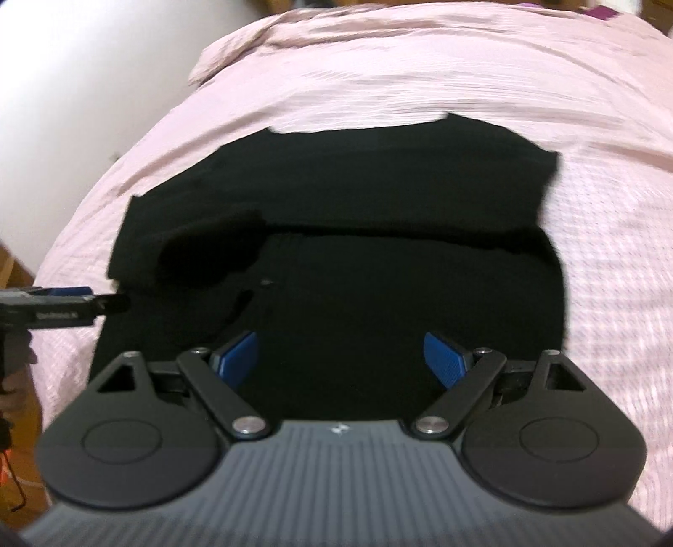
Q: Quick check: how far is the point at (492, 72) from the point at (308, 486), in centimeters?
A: 59.3
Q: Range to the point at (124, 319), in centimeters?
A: 29.7
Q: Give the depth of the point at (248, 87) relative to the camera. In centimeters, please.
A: 67.0
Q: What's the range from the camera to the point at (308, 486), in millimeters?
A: 40
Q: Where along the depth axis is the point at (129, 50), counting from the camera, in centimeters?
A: 123.8
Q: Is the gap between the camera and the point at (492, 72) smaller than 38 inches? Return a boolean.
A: True
